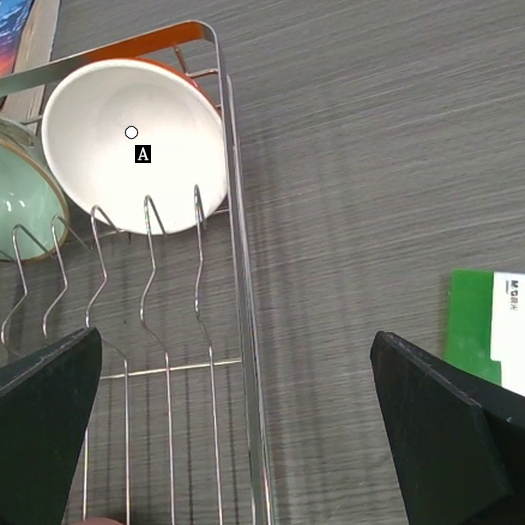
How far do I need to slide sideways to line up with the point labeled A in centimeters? left 6.7 centimeters
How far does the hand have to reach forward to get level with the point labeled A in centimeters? roughly 17.5 centimeters
